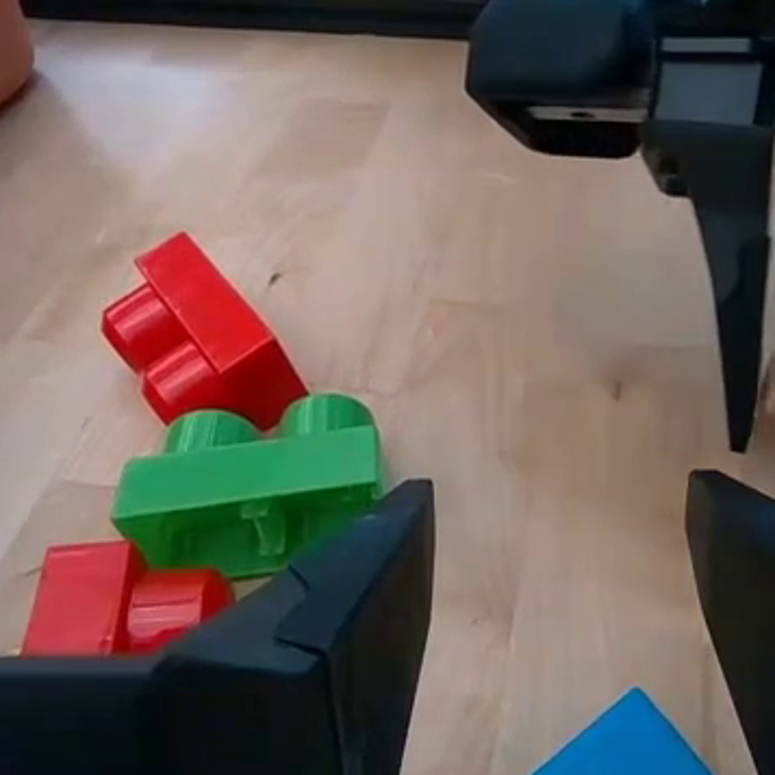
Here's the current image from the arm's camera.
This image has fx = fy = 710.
If you read the image row by row starting at the top edge, which of the red block at (187, 333) or the green block at (226, 502) comes up first? Format: JSON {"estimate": "the red block"}
If the green block at (226, 502) swapped spots with whatever lies at the centre of the frame, would the green block at (226, 502) head right or left? Format: JSON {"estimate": "right"}
If this photo were printed on thin paper and viewed from the front, which side would the green block at (226, 502) be on, left or right? Format: JSON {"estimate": "left"}
